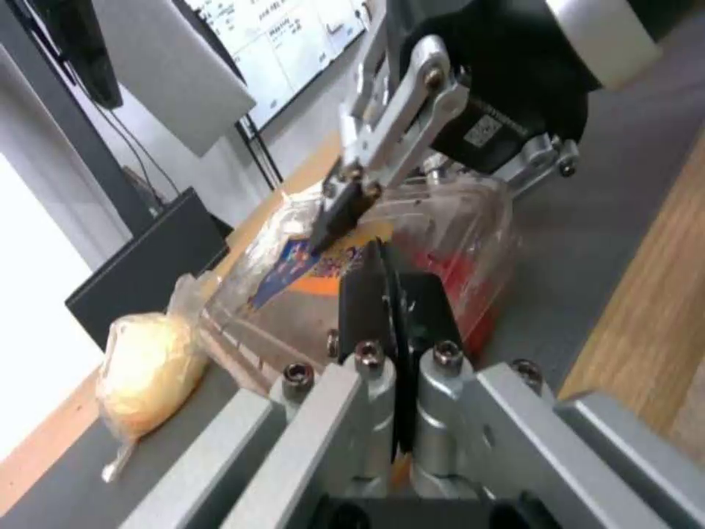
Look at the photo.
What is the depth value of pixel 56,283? 57.6 centimetres
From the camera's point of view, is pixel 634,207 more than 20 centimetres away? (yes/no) no
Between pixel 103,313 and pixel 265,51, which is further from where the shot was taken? pixel 265,51
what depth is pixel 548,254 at 14.8 centimetres
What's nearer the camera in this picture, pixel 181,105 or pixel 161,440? pixel 161,440
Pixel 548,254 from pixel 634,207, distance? 3.3 centimetres
